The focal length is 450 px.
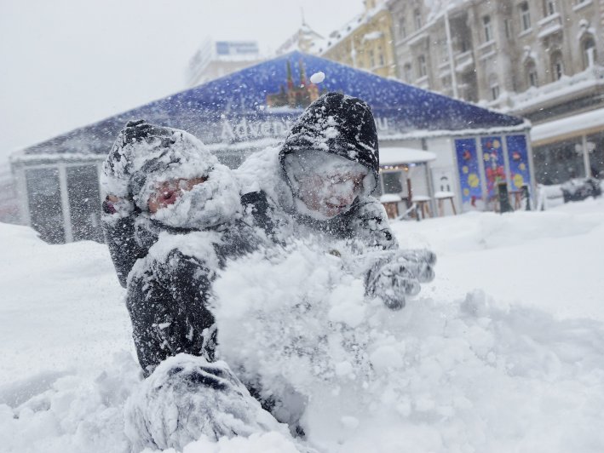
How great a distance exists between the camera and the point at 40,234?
5693mm

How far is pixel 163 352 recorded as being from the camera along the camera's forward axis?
1.15m

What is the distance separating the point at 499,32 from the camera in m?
20.6

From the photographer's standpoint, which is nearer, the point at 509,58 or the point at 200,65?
the point at 200,65

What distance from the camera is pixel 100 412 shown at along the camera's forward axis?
5.22 feet

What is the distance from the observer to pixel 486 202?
11.6 m

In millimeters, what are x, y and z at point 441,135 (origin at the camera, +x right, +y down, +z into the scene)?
(3363, -2183, 10822)

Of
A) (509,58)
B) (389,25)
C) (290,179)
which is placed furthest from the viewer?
(389,25)

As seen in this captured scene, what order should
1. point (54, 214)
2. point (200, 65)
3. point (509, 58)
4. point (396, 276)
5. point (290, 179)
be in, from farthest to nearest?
point (509, 58), point (200, 65), point (54, 214), point (290, 179), point (396, 276)

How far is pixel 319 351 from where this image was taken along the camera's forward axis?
1114 mm

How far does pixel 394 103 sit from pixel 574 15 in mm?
12898

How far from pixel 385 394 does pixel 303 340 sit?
0.76 ft

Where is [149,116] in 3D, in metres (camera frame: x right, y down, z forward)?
(-2.50, -1.81, 7.35)

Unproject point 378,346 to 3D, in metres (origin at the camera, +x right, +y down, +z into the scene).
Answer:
(0.19, 0.30, 1.11)

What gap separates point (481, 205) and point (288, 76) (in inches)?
246

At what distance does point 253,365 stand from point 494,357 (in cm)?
67

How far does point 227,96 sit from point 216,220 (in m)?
7.35

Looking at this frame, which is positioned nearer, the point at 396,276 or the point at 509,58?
the point at 396,276

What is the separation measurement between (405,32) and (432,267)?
26541mm

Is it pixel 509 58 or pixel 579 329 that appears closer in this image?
pixel 579 329

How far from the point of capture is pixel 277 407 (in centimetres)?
110

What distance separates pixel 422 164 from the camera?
10810 mm

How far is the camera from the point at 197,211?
1.17 meters
